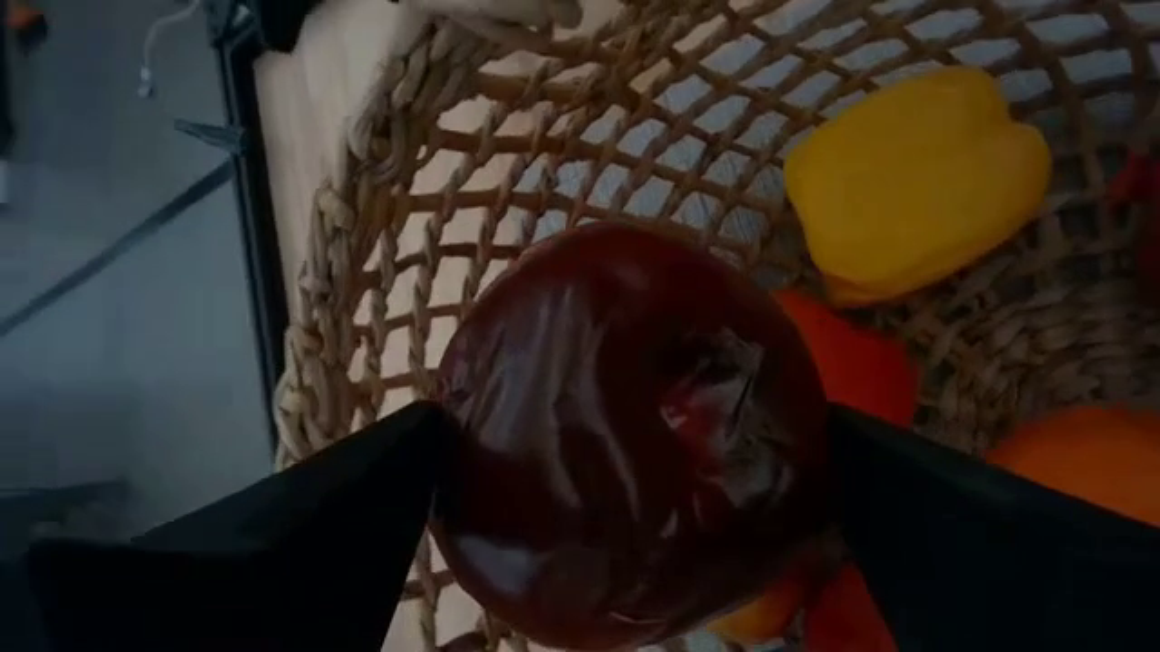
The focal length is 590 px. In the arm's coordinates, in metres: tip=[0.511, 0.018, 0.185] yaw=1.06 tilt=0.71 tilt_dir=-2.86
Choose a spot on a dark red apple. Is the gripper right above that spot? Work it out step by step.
Dark red apple: pixel (626, 435)
Going straight down, the gripper lands at: (638, 433)
Offset right in the picture ≈ 0.009 m, ignoring height (the point only appears left of the landing spot because of the viewpoint)
Offset up in the picture ≈ 0.000 m
Picture right, in the arm's axes = (cos(yaw), sin(yaw)) = (cos(1.06), sin(1.06)) = (0.489, 0.872)
Picture up, in the arm's axes = (-sin(yaw), cos(yaw)) = (-0.872, 0.489)
Move = offset right × picture right + offset up × picture up = 0.009 × (0.489, 0.872) + 0.000 × (-0.872, 0.489) = (0.004, 0.008) m
Goal = tip + move = (0.511, 0.018) + (0.004, 0.008) = (0.515, 0.026) m
Distance to move = √(0.004² + 0.008²) = 0.009 m
Lined up (within 0.02 m)? 0.009 < 0.02, so yes
